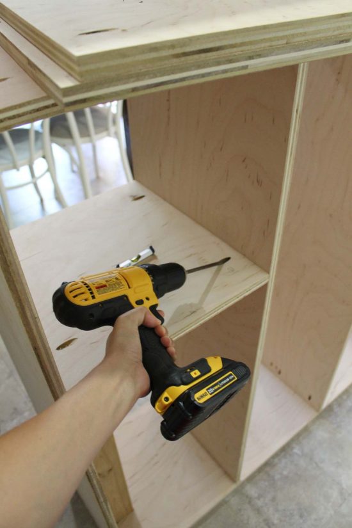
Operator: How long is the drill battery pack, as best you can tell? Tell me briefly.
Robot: Approximately 4.4 inches.
